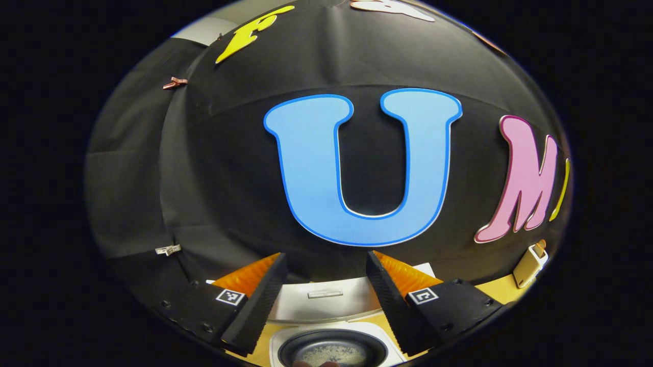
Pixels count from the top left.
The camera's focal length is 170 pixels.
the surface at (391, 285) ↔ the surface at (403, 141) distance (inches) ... 8.4
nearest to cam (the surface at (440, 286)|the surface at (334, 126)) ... surface at (440, 286)
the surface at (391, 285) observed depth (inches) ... 3.3
